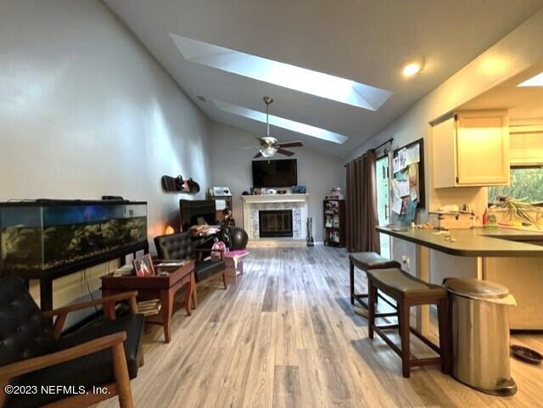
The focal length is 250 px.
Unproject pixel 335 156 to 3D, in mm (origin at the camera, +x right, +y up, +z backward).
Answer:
(1796, 1332, -6957)

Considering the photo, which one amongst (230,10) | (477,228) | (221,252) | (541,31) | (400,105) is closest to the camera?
(541,31)

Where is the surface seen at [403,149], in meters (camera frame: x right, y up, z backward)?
(1.73, 0.71, -3.26)

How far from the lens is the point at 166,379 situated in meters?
1.72

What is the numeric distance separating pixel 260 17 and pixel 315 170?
5175mm

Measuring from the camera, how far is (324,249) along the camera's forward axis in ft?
20.3

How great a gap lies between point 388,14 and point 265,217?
5.73m

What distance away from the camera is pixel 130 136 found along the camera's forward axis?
3105 millimetres

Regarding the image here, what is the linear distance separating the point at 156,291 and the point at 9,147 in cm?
149

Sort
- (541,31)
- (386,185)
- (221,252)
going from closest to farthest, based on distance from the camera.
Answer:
1. (541,31)
2. (221,252)
3. (386,185)

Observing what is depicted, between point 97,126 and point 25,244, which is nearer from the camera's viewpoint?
point 25,244

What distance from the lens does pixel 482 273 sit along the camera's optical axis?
209cm

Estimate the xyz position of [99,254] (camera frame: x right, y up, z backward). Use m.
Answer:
(-1.50, -0.44, -2.17)

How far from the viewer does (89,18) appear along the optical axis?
2.46m

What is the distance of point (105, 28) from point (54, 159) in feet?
5.43

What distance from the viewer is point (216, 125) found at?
279 inches

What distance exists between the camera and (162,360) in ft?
6.38

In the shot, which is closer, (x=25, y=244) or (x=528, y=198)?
(x=25, y=244)

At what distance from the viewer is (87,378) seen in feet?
3.82

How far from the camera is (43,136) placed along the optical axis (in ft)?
6.44

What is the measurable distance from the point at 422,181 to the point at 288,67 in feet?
7.41

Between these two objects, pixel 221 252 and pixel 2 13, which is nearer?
pixel 2 13

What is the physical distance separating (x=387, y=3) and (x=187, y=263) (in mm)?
2769
